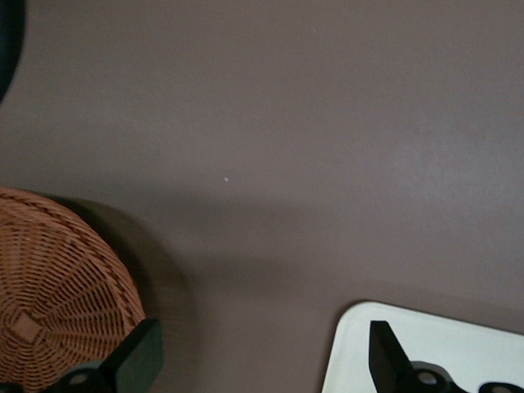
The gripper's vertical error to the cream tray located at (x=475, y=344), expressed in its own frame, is 0.11 meters down.
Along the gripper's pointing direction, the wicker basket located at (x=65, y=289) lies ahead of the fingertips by 0.19 meters.
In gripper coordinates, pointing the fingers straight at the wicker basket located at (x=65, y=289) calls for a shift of 0.22 meters left and 0.06 meters down.
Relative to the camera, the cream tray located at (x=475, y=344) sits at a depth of 0.34 meters.
